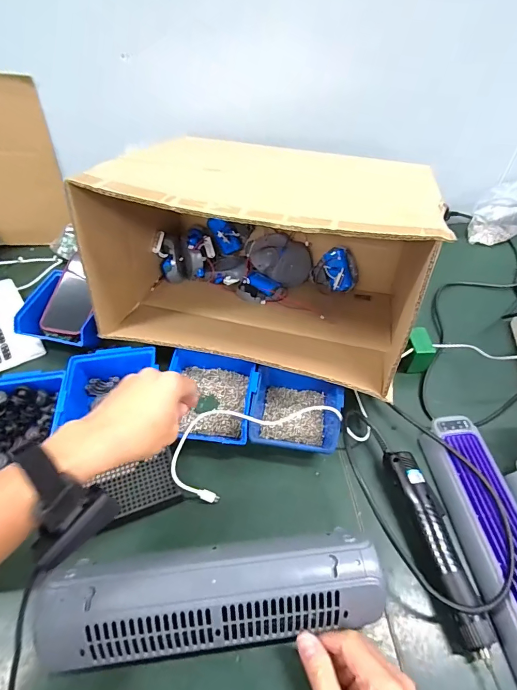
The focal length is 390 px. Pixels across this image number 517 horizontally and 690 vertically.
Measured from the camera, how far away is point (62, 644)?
0.339 meters

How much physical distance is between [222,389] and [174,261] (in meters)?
0.262

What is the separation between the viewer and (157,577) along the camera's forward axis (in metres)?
0.355

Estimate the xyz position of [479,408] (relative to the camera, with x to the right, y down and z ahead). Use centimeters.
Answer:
(33.6, 9.7, 59.7)

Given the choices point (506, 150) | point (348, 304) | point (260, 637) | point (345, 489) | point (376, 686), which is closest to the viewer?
point (376, 686)

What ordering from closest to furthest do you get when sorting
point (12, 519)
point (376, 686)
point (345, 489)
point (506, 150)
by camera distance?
point (12, 519) < point (376, 686) < point (345, 489) < point (506, 150)

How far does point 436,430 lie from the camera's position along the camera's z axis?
1.700 feet

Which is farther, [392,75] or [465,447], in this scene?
[392,75]

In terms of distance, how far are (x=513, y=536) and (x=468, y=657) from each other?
129mm

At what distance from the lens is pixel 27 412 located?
532 millimetres

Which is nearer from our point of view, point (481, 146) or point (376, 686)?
point (376, 686)

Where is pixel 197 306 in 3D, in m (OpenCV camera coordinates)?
(-0.100, -0.063, 0.647)

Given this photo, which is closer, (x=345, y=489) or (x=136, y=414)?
(x=136, y=414)

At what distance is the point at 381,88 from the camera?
0.837 metres

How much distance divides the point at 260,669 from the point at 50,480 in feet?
0.897

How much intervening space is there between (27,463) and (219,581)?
19.3cm

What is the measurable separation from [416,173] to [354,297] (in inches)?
8.70

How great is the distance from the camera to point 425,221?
42.4 centimetres

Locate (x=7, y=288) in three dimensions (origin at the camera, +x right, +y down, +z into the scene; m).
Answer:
(-0.454, -0.102, 0.709)

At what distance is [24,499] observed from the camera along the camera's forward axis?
0.919ft

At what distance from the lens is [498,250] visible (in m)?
0.821

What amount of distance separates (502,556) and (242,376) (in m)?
0.368

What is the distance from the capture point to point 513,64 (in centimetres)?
72.1
